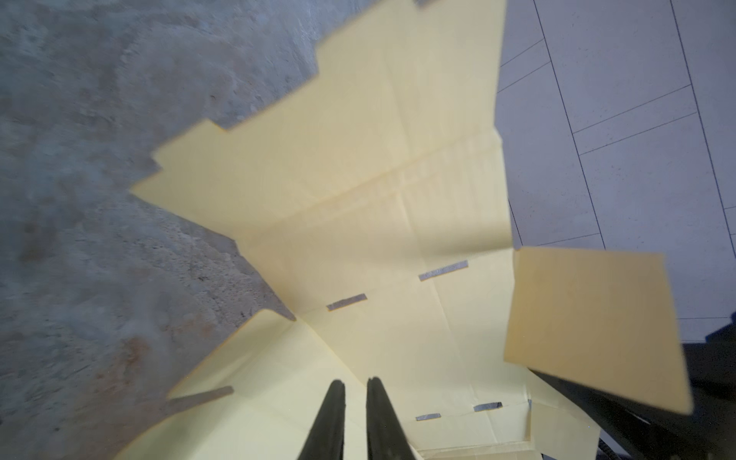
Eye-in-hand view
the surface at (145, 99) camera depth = 15.9 centimeters
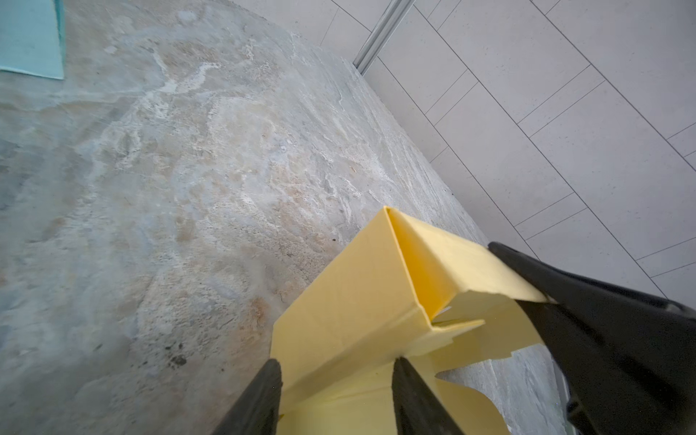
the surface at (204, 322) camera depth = 12.6 centimeters
